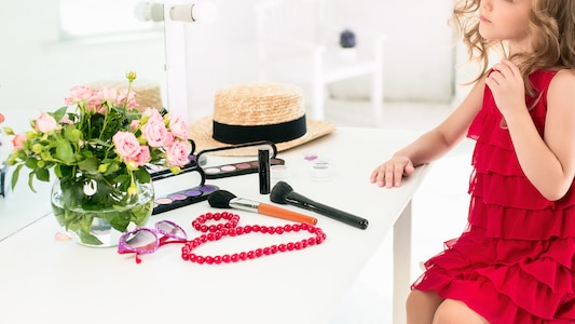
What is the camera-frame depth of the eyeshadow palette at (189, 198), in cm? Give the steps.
Edges: (153, 207), (218, 188)
Actual size across the line of sight ≈ 12.8 cm
Size in pixels = √((218 - 153)² + (207 - 188)²) = 68 px
Focal length ≈ 840 px
Depth = focal length · actual size / size in pixels = 840 · 12.8 / 68 = 158.1 cm
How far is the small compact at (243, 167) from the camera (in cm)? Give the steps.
Edges: (204, 173), (284, 162)
Actual size across the line of sight ≈ 17.1 cm
Size in pixels = √((284 - 204)² + (173 - 162)²) = 81 px
Depth = focal length · actual size / size in pixels = 840 · 17.1 / 81 = 177.3 cm
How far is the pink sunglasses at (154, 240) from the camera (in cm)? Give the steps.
Edges: (119, 254), (180, 226)
Actual size across the line of sight ≈ 10.8 cm
Size in pixels = √((180 - 119)² + (254 - 226)²) = 67 px
Depth = focal length · actual size / size in pixels = 840 · 10.8 / 67 = 135.4 cm
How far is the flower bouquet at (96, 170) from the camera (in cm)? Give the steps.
Edges: (179, 116), (65, 233)
Actual size across the line of sight ≈ 25.8 cm
Size in pixels = √((179 - 65)² + (233 - 116)²) = 163 px
Depth = focal length · actual size / size in pixels = 840 · 25.8 / 163 = 133.0 cm
